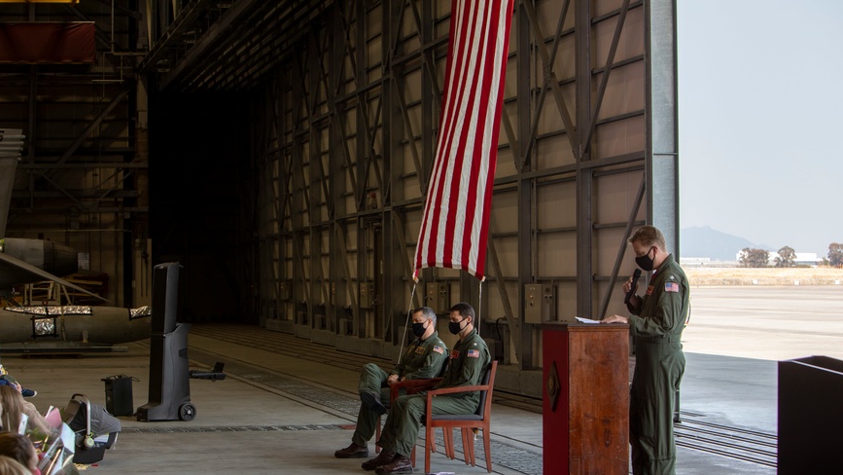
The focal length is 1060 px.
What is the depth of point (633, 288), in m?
6.68
